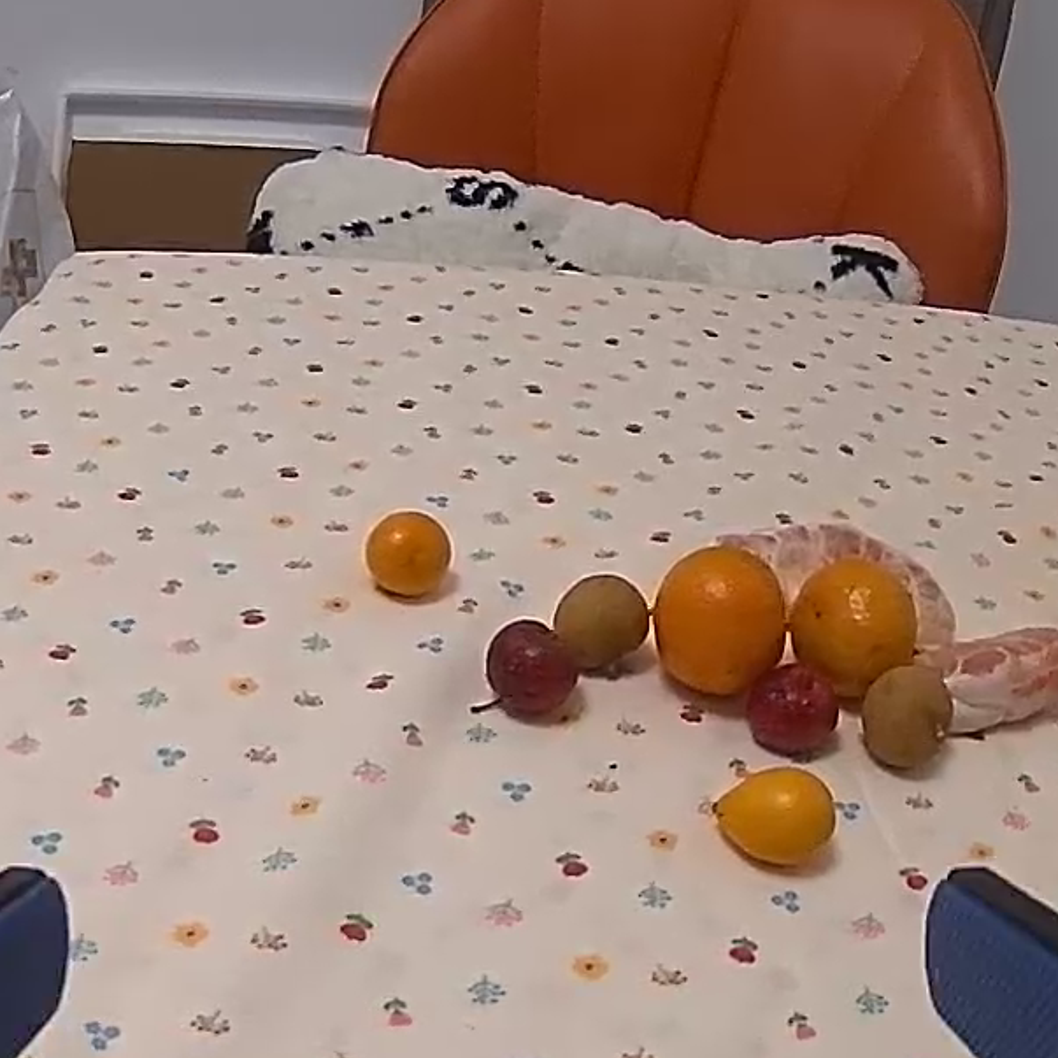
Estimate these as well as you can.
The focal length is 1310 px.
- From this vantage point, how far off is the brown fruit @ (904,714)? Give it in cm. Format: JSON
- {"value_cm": 35}
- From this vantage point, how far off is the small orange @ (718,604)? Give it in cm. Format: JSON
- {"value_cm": 36}
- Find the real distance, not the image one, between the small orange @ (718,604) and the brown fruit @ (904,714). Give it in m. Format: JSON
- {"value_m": 0.06}
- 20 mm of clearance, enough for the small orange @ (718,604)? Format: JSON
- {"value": false}
